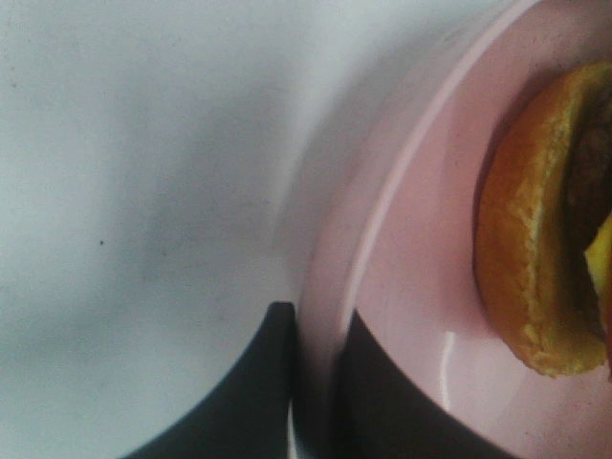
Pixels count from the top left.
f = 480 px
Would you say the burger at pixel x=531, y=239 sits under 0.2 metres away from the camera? Yes
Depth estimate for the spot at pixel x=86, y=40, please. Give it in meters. 0.124
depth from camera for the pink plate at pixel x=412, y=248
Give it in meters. 0.139
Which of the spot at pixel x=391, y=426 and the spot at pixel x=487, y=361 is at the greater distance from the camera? spot at pixel x=487, y=361
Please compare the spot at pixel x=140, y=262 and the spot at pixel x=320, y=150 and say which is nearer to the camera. spot at pixel x=140, y=262
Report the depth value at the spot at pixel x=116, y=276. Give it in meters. 0.134
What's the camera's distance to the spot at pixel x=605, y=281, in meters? 0.119
